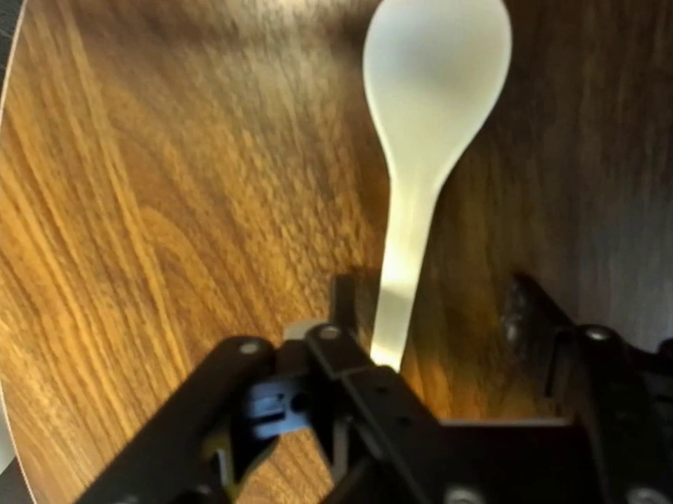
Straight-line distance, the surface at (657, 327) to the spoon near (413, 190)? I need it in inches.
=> Around 3.7 inches
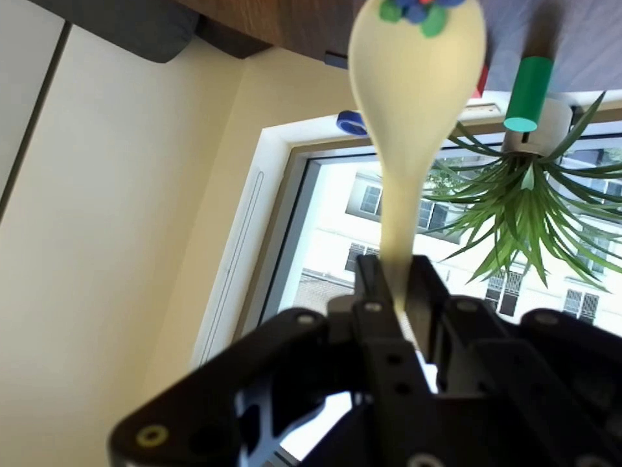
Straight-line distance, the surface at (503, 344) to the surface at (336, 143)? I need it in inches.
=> Around 54.2 inches
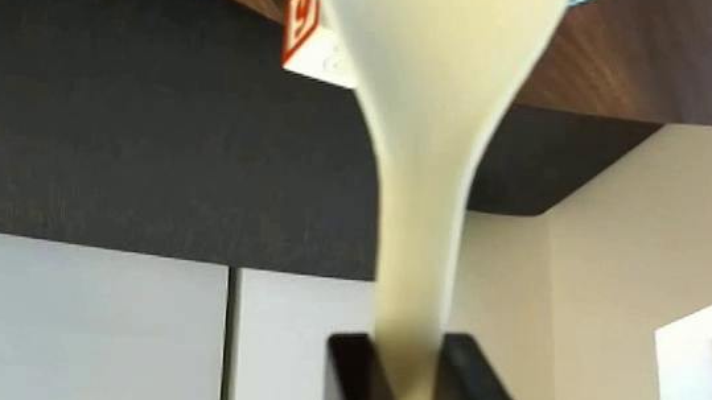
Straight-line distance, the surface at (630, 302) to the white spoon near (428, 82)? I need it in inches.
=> Around 58.1 inches
